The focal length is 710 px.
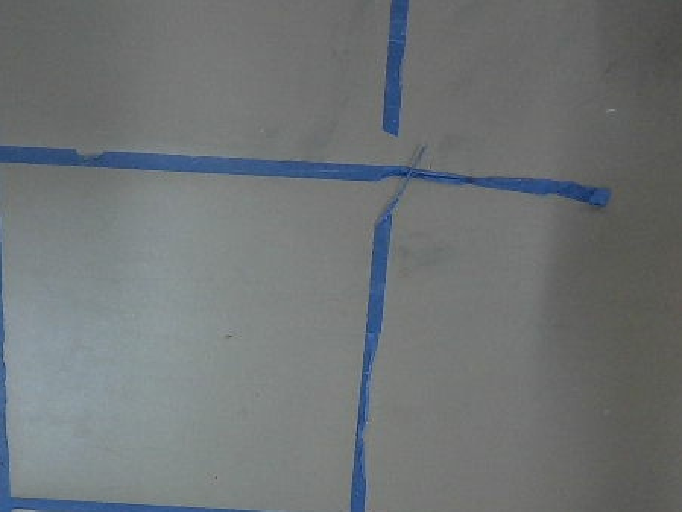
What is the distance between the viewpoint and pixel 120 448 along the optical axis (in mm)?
453

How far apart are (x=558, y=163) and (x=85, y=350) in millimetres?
316

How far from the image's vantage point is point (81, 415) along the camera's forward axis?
17.66 inches

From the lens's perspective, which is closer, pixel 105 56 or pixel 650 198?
pixel 105 56

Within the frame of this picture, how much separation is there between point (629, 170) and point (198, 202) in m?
0.26

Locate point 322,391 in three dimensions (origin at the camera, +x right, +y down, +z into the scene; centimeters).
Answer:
(-1.2, 8.8, 45.3)

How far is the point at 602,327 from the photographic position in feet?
1.49

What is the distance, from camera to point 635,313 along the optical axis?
452 mm

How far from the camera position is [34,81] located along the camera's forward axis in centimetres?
41.5

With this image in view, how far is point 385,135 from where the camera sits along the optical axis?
429mm

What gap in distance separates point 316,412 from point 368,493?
0.07 m

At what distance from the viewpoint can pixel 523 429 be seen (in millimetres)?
462

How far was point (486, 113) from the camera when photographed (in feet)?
1.41

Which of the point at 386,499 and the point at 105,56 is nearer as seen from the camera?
the point at 105,56

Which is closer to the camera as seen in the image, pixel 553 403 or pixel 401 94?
pixel 401 94

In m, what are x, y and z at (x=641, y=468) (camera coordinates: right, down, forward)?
(0.197, 0.140, 0.469)

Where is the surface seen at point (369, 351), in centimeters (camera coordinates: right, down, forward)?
(1.8, 6.1, 45.0)

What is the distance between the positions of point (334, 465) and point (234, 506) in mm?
74

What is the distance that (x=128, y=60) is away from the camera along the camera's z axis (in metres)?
0.41

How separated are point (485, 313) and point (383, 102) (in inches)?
5.70

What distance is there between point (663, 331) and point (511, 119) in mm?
166
